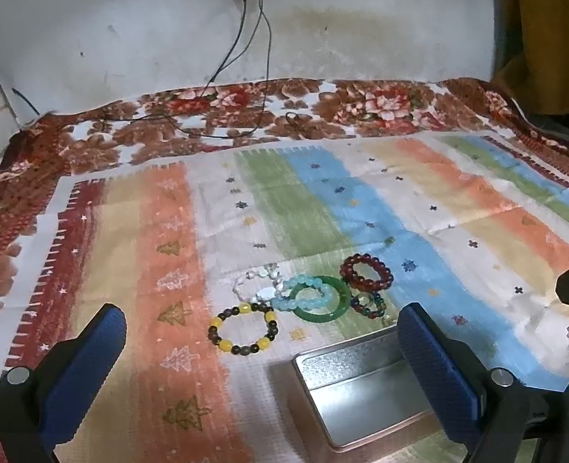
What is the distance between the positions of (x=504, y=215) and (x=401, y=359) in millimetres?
438

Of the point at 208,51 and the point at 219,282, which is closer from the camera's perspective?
the point at 219,282

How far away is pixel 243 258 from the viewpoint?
1.533 feet

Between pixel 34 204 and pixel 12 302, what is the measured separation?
30.6 centimetres

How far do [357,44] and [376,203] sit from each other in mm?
834

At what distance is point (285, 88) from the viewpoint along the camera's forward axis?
3.494 feet

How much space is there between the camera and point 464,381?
0.228 ft

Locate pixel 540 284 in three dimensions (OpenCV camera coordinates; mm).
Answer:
(402, 87, 402)

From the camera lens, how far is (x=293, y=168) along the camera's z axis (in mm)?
711

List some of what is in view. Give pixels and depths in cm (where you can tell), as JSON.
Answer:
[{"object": "empty open metal tin", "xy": [365, 404], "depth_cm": 28.2}, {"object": "dark red bead bracelet", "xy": [366, 273]}, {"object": "yellow-and-dark bead bracelet", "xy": [243, 332]}, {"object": "green bangle", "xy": [343, 301]}]

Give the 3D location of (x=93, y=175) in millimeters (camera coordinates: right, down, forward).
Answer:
(-449, -129, 682)

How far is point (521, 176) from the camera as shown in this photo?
731 mm

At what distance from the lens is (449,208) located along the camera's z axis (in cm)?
58.4

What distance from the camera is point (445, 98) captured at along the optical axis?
110.1cm

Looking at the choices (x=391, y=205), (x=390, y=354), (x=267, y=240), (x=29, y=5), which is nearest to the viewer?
(x=390, y=354)

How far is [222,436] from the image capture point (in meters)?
0.25

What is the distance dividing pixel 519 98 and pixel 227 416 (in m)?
1.59

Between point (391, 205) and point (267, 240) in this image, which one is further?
point (391, 205)
